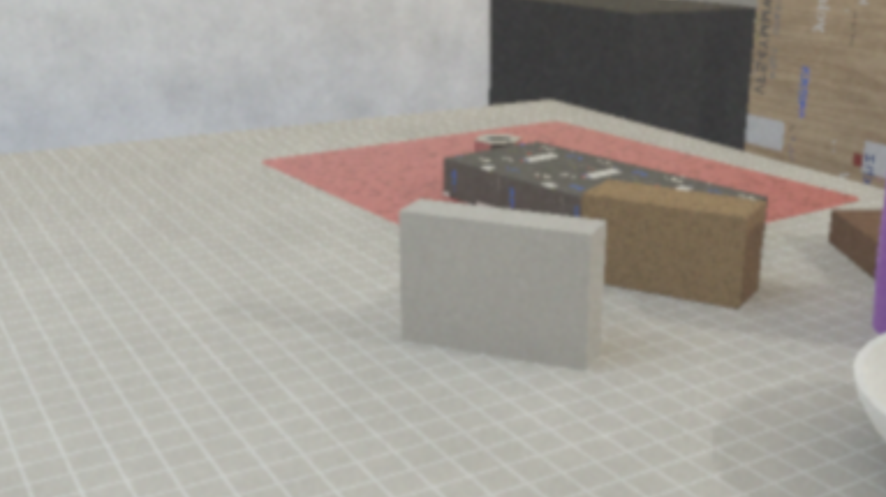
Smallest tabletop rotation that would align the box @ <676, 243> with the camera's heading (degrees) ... 58°
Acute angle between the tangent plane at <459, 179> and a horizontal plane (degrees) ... 90°
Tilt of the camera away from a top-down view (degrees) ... 72°
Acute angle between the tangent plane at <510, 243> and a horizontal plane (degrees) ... 90°
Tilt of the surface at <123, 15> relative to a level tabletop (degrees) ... 90°
